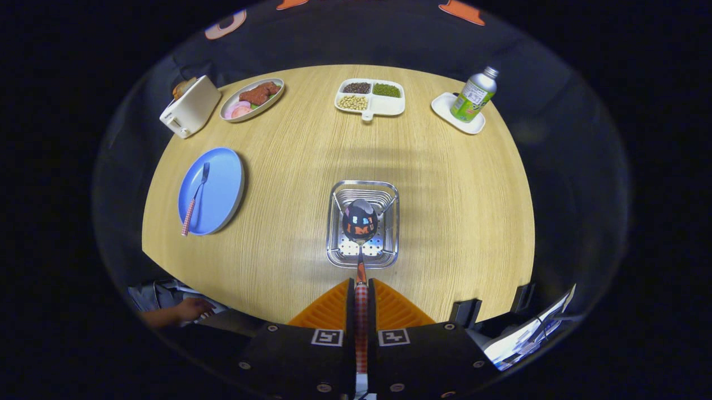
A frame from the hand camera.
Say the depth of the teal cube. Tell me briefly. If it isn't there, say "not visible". not visible
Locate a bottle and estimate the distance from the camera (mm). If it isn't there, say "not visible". [474, 96], 266 mm
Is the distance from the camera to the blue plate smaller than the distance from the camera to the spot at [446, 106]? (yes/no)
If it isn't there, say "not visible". Yes.
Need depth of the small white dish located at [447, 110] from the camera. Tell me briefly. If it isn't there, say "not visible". The distance from the camera to the small white dish located at [447, 110] is 366 mm.
